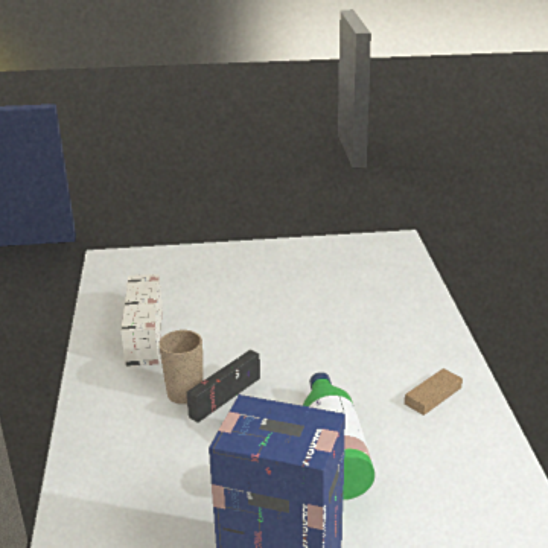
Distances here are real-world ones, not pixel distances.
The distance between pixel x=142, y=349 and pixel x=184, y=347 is 8.6 centimeters.
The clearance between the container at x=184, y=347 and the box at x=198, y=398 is 1.6 centimeters.
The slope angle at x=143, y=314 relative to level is 0°.
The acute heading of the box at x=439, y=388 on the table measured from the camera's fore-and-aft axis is 48°.
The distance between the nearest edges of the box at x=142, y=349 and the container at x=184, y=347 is 5.4 centimeters.
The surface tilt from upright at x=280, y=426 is 90°.
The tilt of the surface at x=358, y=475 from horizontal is 90°.
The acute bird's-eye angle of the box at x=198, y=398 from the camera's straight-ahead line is 42°.
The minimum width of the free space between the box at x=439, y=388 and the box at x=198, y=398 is 21.4 centimeters.
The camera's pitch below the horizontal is 30°.
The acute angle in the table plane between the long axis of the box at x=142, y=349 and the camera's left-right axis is 86°.
